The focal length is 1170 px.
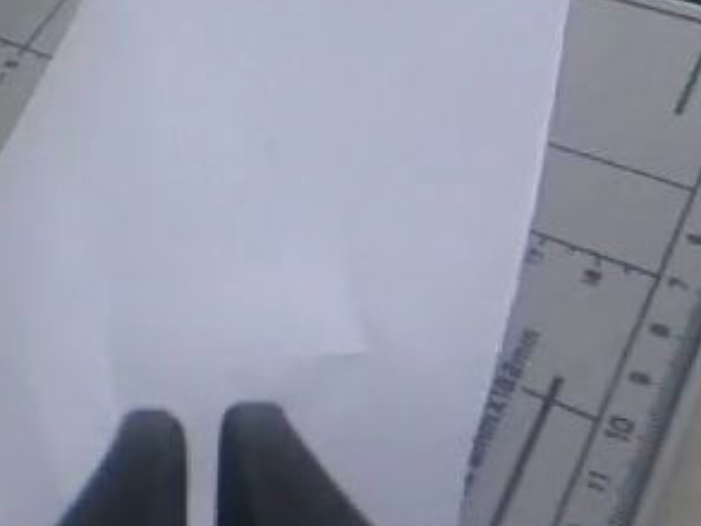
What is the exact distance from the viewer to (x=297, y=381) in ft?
0.649

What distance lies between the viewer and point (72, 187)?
0.719 feet

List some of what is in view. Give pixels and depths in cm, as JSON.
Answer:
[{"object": "creased paper", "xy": [254, 209], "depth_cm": 21.5}]

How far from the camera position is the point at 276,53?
0.233m

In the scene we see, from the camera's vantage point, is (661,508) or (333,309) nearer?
(333,309)

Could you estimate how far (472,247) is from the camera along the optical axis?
210mm

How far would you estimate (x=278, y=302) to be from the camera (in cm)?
20.5

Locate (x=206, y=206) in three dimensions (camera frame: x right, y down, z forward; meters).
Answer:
(-0.026, -0.010, 0.216)

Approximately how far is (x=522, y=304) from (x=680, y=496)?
52 mm

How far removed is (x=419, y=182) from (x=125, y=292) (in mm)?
57

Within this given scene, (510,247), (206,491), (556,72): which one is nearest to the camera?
(206,491)

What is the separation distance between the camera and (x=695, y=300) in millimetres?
212

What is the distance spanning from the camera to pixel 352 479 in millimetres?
189

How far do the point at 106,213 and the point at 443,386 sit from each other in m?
0.070

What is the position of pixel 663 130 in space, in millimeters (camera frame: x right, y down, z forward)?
(58, -25, 232)

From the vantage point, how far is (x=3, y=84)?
248 millimetres

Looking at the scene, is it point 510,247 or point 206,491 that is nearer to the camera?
point 206,491

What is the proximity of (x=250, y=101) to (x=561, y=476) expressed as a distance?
0.090 meters
